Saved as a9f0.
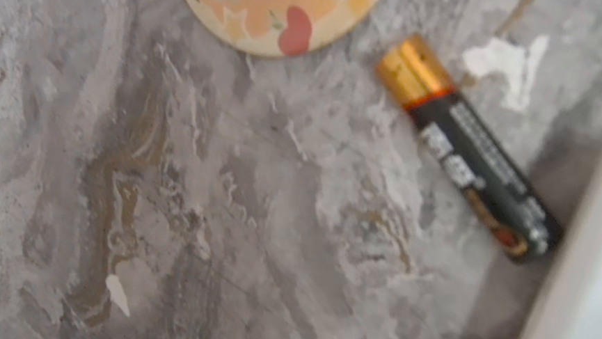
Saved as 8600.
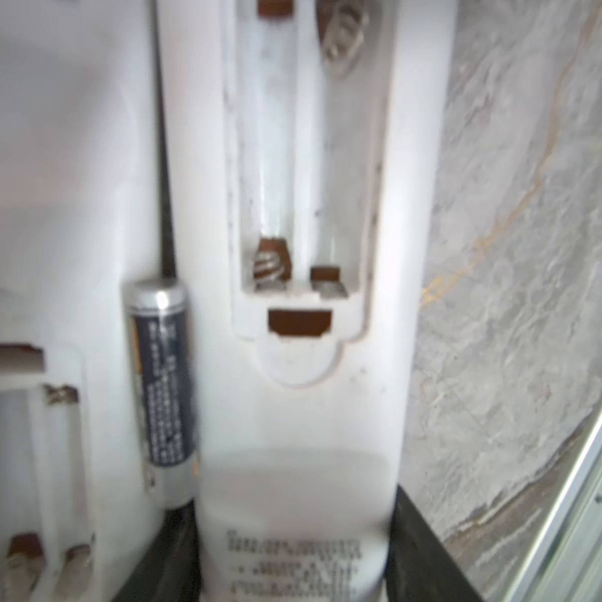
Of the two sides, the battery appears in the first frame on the right.
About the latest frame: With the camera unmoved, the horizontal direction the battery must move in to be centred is right.
